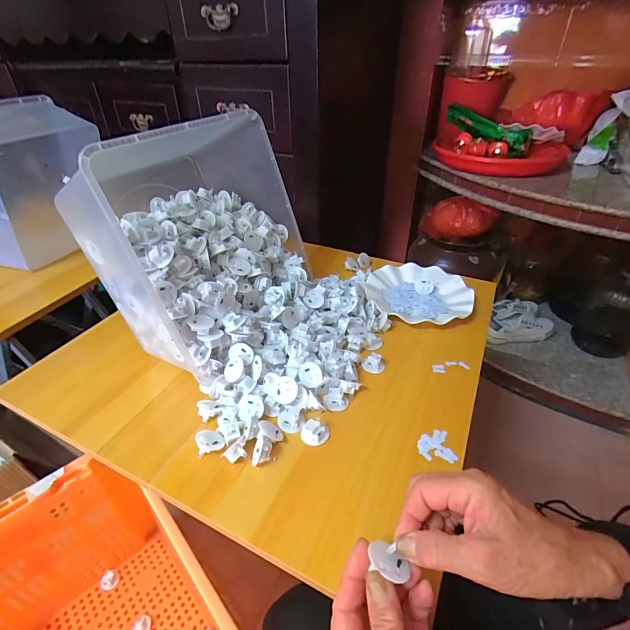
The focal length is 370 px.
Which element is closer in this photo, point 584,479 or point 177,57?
point 177,57

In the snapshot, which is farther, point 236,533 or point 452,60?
point 452,60

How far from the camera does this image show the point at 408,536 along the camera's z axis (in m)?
0.272

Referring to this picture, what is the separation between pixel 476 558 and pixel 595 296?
1.213m

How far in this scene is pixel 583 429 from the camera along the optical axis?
3.396 feet

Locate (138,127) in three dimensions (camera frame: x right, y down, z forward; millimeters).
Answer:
(-509, -543, 1064)

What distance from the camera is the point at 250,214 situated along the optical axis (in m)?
0.619

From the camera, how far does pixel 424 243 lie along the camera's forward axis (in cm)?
129.7

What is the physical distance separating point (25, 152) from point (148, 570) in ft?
2.823

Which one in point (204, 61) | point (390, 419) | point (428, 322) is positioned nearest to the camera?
point (390, 419)

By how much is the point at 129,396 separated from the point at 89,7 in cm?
98.4

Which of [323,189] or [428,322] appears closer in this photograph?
[428,322]

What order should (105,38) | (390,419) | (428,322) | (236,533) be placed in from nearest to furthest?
(236,533) < (390,419) < (428,322) < (105,38)

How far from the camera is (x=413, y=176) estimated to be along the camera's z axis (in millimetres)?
1300

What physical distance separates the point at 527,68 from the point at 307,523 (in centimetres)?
141.8

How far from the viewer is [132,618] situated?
0.694 metres

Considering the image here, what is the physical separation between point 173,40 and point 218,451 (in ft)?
3.042

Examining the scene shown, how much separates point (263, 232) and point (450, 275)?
1.151 feet

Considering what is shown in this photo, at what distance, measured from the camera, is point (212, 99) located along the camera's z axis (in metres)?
0.881

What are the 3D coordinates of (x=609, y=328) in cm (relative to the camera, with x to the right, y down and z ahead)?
(90.2, 4.0, 112.8)

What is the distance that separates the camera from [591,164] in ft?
3.414

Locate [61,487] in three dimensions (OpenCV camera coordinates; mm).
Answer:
(-416, 283, 606)

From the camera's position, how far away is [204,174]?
63.0 centimetres
